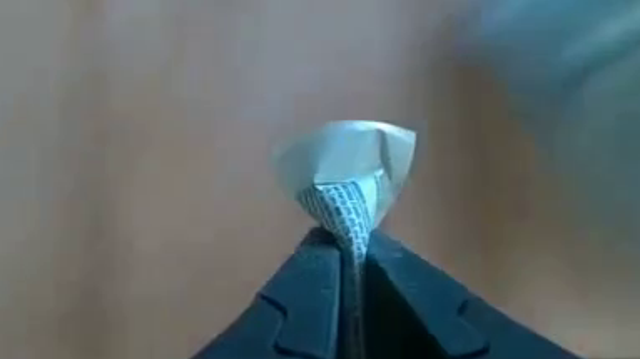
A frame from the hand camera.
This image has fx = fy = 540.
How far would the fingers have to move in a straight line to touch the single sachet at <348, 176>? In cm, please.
about 1.8 cm

